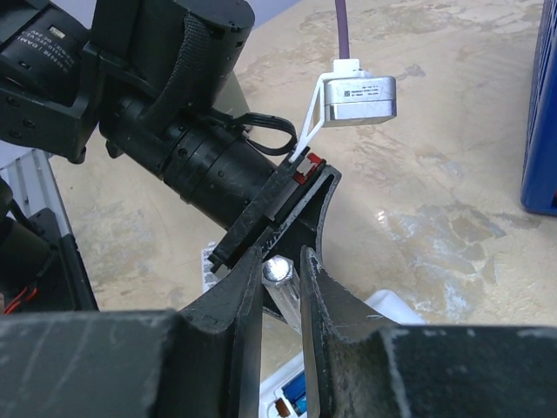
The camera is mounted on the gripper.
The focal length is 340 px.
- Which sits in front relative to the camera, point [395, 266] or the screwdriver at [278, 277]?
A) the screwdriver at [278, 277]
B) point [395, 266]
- A
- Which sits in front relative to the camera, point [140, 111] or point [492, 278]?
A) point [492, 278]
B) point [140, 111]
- B
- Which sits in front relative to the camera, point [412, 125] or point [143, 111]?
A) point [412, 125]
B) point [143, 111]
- B
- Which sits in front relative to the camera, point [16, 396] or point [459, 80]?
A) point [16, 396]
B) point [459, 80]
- A
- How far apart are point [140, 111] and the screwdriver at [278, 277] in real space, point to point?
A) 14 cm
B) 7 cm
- A
